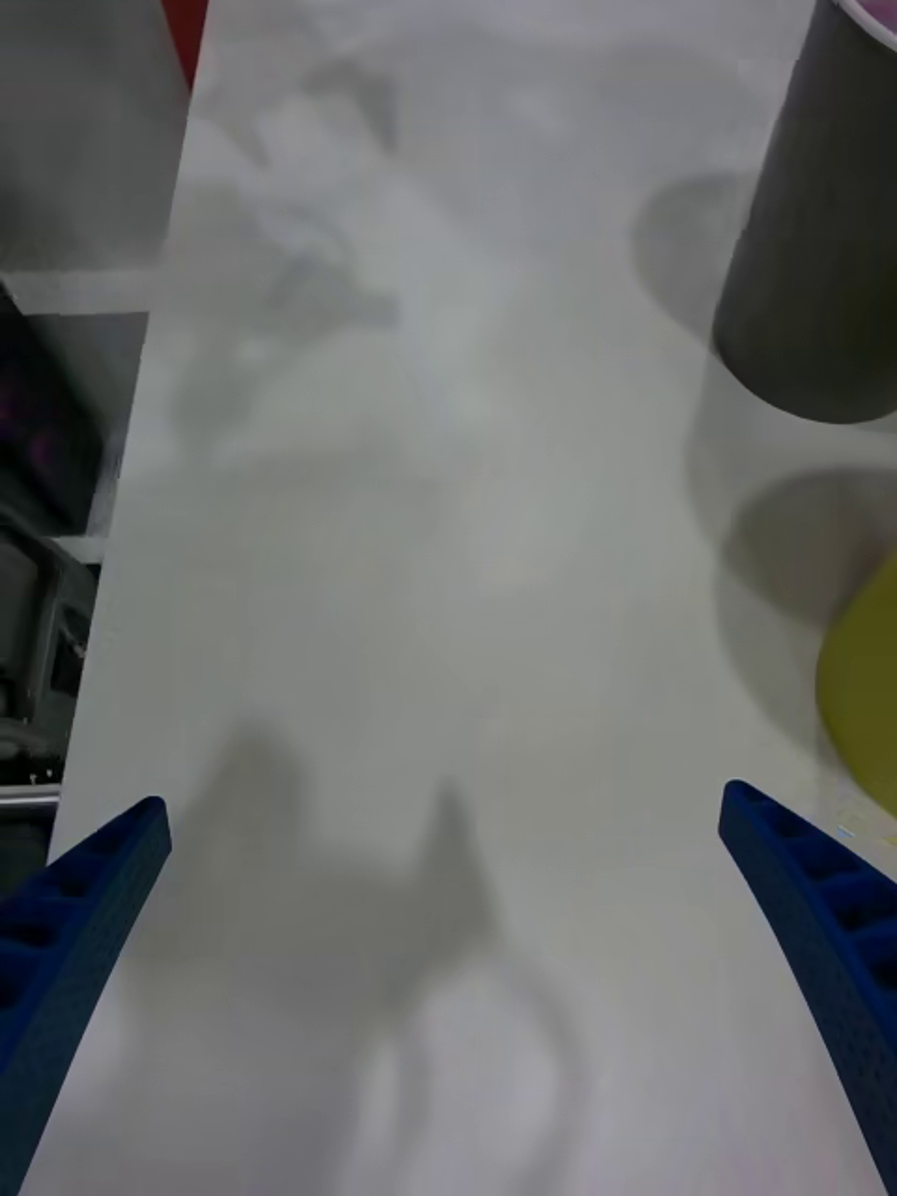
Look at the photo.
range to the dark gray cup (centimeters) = 45
